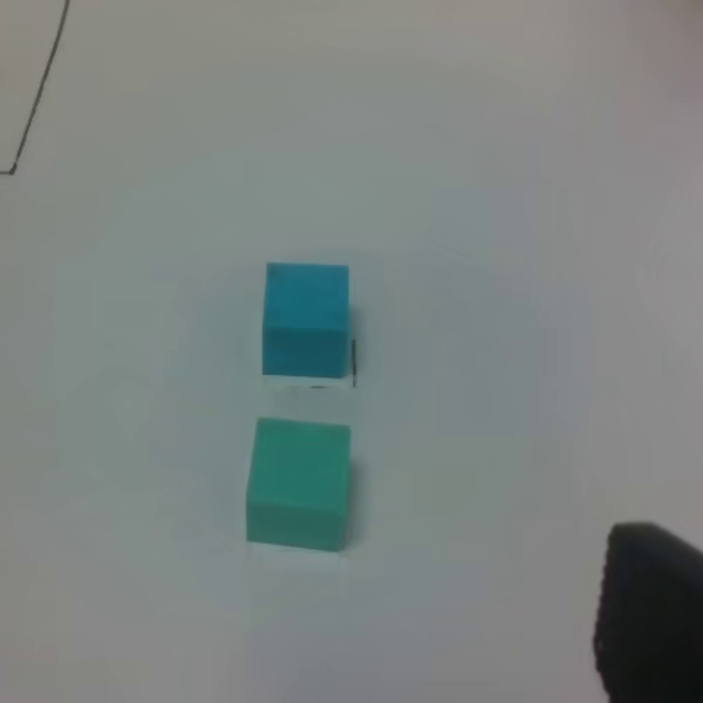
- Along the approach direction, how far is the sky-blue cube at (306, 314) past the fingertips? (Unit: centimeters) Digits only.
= 29.2
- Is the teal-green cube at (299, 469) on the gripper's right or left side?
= right
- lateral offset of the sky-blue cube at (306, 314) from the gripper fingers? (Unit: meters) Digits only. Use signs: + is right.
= 0.035
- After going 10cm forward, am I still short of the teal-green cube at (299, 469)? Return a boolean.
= true
